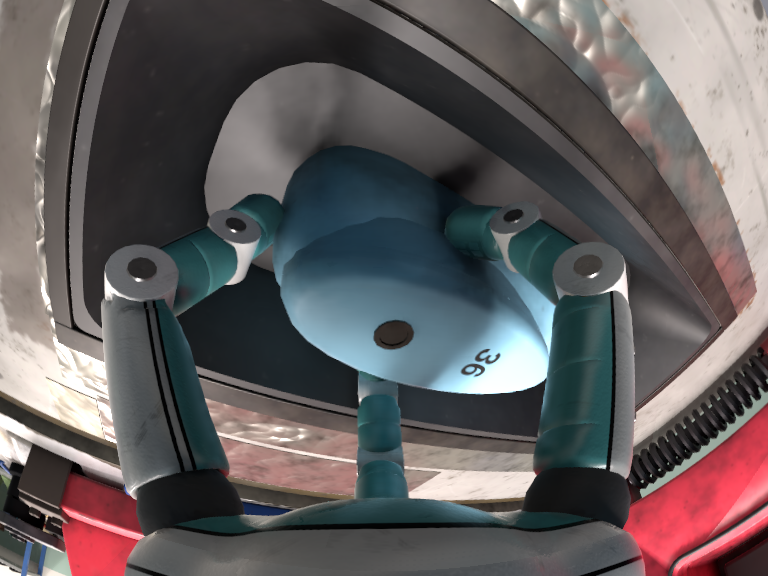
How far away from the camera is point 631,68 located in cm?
7.7

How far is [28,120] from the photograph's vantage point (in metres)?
0.063

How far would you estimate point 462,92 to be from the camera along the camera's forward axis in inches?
3.54

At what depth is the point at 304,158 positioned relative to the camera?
146 millimetres

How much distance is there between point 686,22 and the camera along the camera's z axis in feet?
0.212

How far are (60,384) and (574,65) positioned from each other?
265 millimetres

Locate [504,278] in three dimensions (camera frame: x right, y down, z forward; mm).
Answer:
(46, -4, 133)

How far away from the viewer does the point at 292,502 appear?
0.266m

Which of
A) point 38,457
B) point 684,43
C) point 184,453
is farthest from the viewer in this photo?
point 38,457

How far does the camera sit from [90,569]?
175 mm

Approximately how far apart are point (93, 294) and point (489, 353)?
152mm

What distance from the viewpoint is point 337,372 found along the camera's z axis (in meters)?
0.169

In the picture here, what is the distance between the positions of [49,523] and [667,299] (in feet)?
1.989

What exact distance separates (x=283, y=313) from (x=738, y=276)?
0.272m

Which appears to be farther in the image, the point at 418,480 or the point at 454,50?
the point at 418,480

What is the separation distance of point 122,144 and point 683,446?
0.473 meters

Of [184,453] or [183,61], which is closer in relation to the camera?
[184,453]

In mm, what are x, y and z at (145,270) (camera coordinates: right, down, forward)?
(-52, -4, 67)

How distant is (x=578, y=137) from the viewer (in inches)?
3.52

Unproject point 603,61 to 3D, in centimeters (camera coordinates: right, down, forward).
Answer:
(6.4, -6.6, 7.6)

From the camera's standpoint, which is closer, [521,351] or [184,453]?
[184,453]

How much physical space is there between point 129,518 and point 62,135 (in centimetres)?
30.6

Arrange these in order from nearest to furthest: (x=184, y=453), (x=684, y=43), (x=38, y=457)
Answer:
(x=184, y=453), (x=684, y=43), (x=38, y=457)
